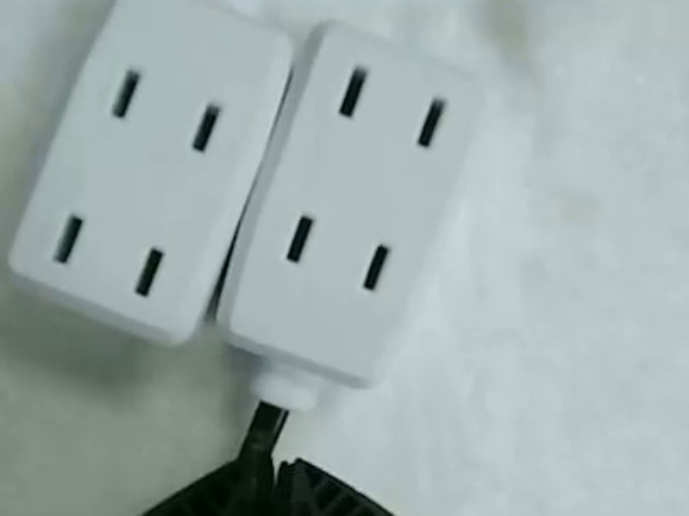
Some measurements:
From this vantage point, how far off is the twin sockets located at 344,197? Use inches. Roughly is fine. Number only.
4
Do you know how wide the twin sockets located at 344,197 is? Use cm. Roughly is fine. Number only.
3
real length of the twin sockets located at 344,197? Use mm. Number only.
47
